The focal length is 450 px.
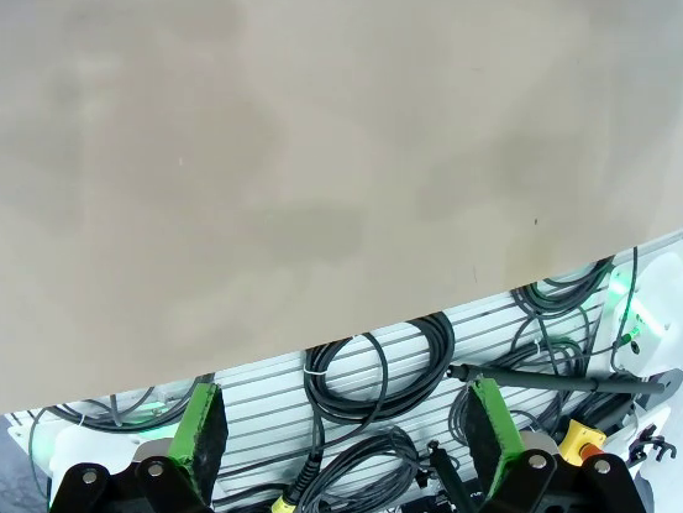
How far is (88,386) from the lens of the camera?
264mm

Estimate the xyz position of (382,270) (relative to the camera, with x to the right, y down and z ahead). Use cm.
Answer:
(2.5, 0.8, 27.4)

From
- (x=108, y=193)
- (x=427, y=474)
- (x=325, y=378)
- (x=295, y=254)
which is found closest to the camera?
(x=108, y=193)

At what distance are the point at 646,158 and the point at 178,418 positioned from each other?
529 mm

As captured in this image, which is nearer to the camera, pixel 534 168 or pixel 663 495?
pixel 534 168

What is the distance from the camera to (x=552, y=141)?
257 millimetres

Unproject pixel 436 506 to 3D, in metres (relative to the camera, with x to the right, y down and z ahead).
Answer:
(0.167, 0.430, 0.676)

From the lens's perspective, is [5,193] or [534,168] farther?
[534,168]

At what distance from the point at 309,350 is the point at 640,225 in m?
0.346

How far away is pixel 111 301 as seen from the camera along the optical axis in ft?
0.785

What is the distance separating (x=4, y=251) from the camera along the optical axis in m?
0.206

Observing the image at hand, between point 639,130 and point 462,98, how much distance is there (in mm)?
158

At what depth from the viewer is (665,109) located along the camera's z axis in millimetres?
266

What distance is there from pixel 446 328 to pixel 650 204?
26.6 centimetres

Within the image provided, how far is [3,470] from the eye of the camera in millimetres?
1403

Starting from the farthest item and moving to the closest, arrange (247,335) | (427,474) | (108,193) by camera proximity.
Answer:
1. (427,474)
2. (247,335)
3. (108,193)

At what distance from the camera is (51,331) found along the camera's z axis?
0.238 meters

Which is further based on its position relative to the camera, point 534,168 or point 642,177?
point 642,177

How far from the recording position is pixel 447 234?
27.3 cm

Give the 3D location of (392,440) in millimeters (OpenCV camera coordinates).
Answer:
(70, 249, 567)

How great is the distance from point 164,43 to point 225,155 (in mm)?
65

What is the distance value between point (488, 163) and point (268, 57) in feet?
0.462

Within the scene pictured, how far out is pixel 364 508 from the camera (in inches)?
25.13
